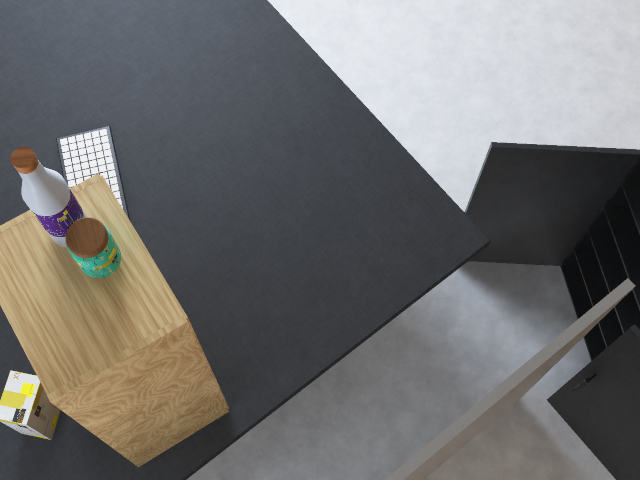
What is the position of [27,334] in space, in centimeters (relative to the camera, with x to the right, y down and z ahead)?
(-41.8, 13.5, 125.9)

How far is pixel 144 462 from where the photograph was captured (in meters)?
1.823

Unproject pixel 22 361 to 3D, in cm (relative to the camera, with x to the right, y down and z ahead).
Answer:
(-64.5, 26.4, 191.3)

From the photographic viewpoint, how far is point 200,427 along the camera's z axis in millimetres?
1847

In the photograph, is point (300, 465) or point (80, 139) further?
point (300, 465)

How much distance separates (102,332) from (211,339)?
68.2 cm

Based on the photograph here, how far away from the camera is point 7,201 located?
2056mm

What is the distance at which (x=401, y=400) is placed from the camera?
8.396 ft

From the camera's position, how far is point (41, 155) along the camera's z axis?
2.102 metres

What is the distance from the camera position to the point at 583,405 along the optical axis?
235.0 cm

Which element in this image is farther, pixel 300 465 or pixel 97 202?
pixel 300 465

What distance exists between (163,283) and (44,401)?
2.065ft

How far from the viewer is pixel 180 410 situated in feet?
5.397

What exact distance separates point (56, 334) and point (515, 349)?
167.3 cm

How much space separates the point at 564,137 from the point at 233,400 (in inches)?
61.54

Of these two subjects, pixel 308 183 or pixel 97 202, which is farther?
pixel 308 183

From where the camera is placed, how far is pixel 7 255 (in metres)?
1.304
